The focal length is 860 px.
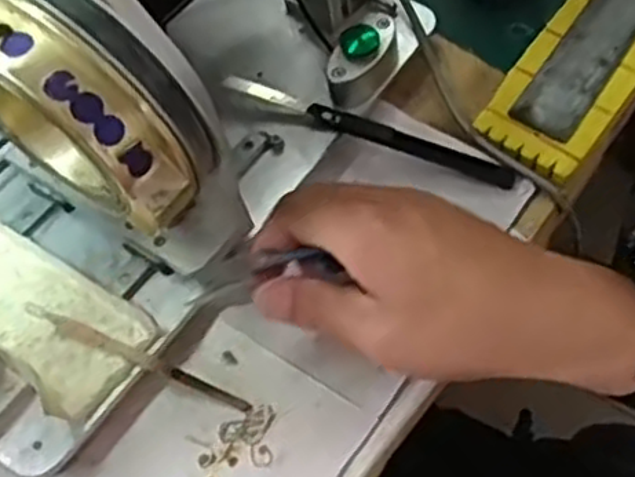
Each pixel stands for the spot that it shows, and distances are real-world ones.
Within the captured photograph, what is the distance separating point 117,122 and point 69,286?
161 mm

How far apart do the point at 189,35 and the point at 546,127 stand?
0.750 feet

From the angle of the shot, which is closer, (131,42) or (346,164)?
(131,42)

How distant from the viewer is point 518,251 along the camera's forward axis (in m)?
0.383

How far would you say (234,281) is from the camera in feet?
1.420

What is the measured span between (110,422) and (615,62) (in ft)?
1.166

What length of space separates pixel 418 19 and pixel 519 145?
108 millimetres

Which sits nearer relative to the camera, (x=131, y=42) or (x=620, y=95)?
(x=131, y=42)

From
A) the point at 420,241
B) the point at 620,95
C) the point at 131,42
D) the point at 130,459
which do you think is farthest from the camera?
the point at 620,95

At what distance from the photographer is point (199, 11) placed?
557 millimetres

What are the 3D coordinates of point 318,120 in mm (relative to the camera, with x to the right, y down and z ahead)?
(2, -69, 504)

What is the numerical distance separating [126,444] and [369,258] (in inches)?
6.68

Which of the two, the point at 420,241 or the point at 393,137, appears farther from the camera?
the point at 393,137

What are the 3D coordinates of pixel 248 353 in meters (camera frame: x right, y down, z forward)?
(-0.034, 0.060, 0.468)

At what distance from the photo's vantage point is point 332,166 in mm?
513

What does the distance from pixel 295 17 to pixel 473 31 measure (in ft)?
0.379

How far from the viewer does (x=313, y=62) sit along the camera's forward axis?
0.540 m

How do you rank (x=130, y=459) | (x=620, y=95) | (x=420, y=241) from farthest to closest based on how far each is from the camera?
1. (x=620, y=95)
2. (x=130, y=459)
3. (x=420, y=241)

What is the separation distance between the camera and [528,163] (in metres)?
0.491

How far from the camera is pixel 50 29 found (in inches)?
12.94

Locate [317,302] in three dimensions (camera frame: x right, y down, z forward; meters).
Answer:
(0.001, 0.029, 0.403)

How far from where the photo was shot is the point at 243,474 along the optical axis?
43.8 cm

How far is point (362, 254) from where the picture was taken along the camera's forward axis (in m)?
0.375
